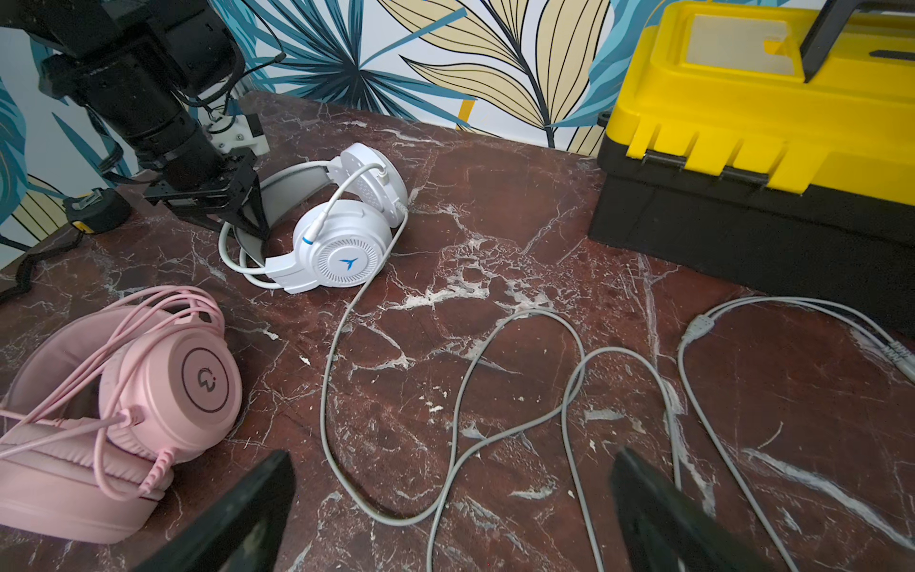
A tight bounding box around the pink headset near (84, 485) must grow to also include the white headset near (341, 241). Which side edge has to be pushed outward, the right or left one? Right
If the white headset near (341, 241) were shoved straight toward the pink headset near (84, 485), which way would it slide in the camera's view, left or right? Left
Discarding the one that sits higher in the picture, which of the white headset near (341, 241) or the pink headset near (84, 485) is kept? The pink headset
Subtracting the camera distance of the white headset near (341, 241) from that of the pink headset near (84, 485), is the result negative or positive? Negative
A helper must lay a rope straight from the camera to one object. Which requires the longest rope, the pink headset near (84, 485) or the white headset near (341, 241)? The white headset
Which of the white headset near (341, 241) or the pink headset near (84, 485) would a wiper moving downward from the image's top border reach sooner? The white headset
